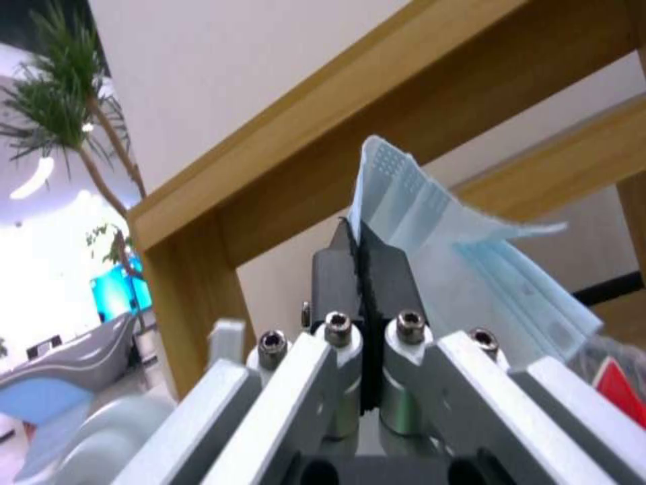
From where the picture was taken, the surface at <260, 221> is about 1.12 meters away.
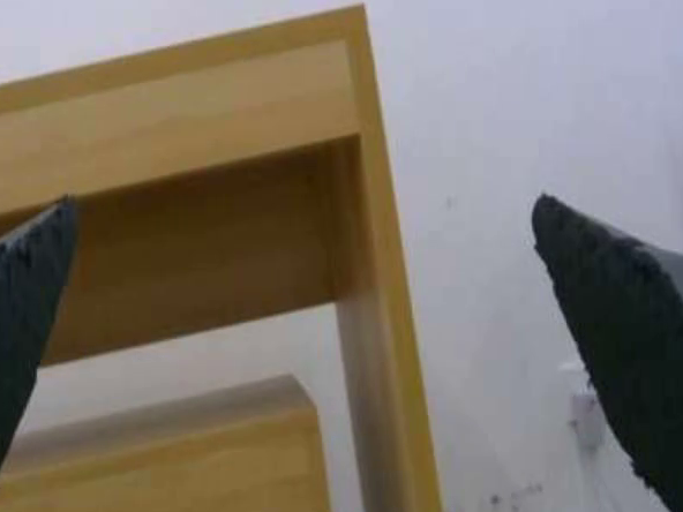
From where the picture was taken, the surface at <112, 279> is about 0.79 meters away.
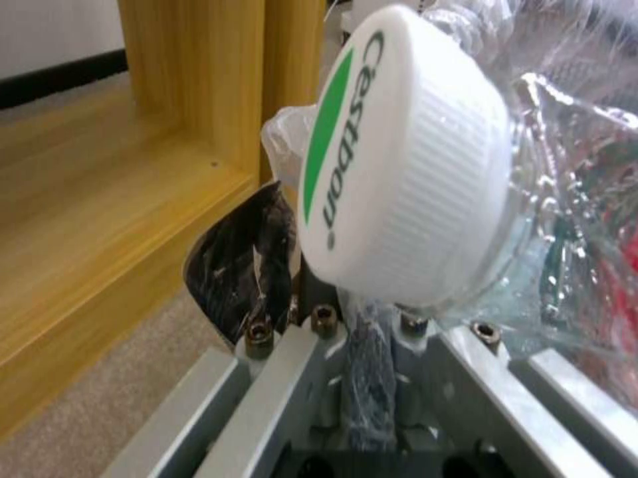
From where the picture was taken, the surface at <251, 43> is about 0.53 meters away.
